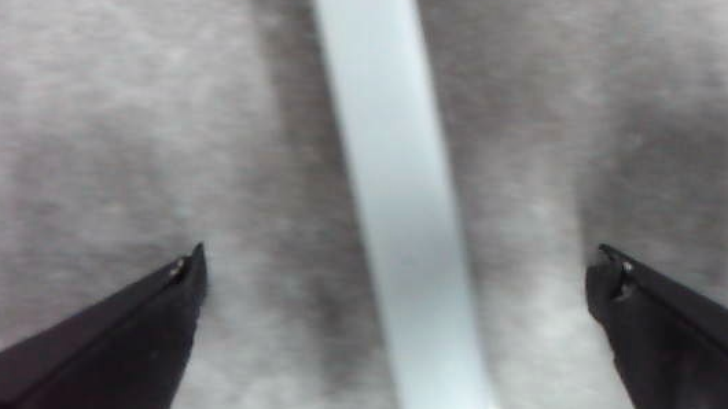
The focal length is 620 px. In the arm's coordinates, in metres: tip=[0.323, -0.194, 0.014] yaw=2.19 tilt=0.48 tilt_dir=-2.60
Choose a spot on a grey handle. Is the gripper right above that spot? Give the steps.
Grey handle: at (382, 157)
Going straight down, the gripper lands at: (400, 268)
Error right in the picture ≈ -0.003 m
Error up in the picture ≈ 0.023 m
Picture right, in the arm's axes = (cos(yaw), sin(yaw)) = (cos(2.19), sin(2.19)) = (-0.580, 0.814)
Picture up, in the arm's axes = (-sin(yaw), cos(yaw)) = (-0.814, -0.580)
Move = error right · picture right + error up · picture up = -0.003 · (-0.580, 0.814) + 0.023 · (-0.814, -0.580) = (-0.017, -0.016) m
Target = tip + move = (0.323, -0.194) + (-0.017, -0.016) = (0.306, -0.210) m
Length of the move = √((-0.017)² + (-0.016)²) = 0.023 m
Lined up (within 0.02 m)? 0.023 ≥ 0.02, so no
